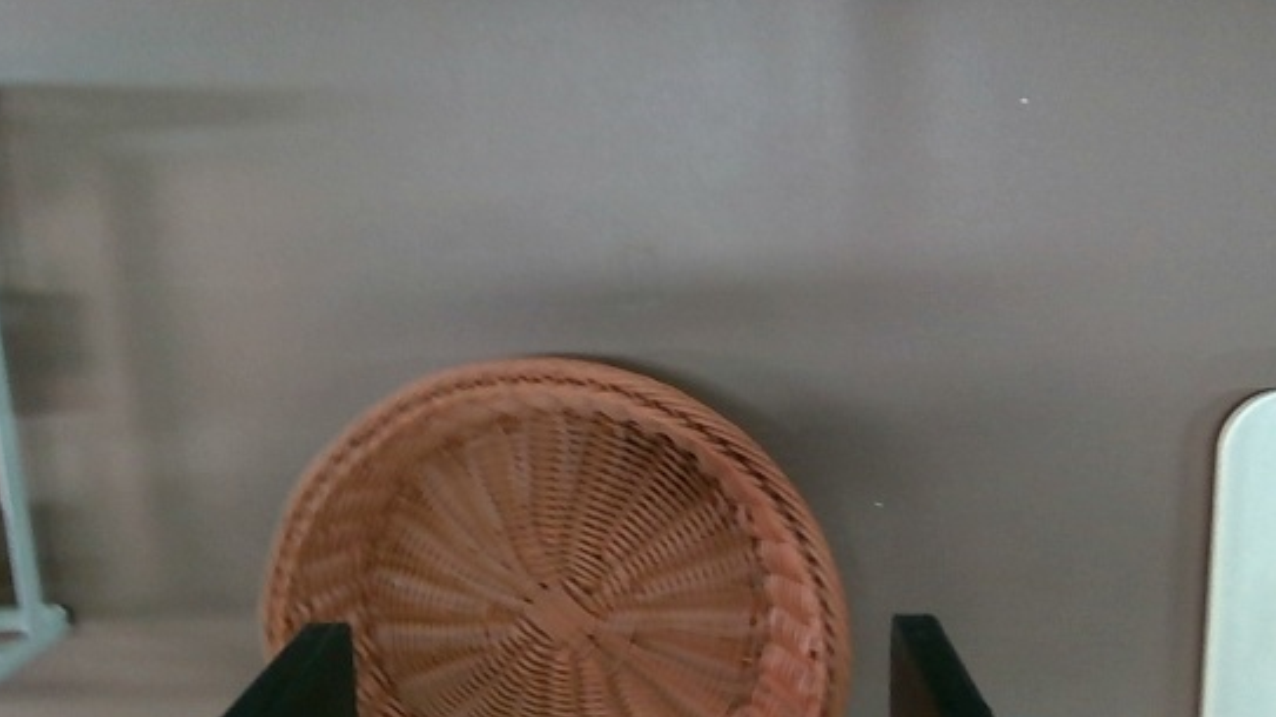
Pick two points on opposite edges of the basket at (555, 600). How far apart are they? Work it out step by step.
Real size ≈ 29.3 cm
Opposite edges: (264, 601), (844, 601)
Apparent size = 844 - 264 = 580 px
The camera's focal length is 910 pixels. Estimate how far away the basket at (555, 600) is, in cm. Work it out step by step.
Depth = focal length × real size / apparent size = 910 × 29.3 / 580 = 46.0 cm
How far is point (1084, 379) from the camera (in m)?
0.480
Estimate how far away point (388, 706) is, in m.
0.506
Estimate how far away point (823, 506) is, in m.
0.497
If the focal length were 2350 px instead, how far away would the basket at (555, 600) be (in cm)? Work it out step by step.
Depth = focal length × real size / apparent size = 2350 × 29.3 / 580 = 118.7 cm
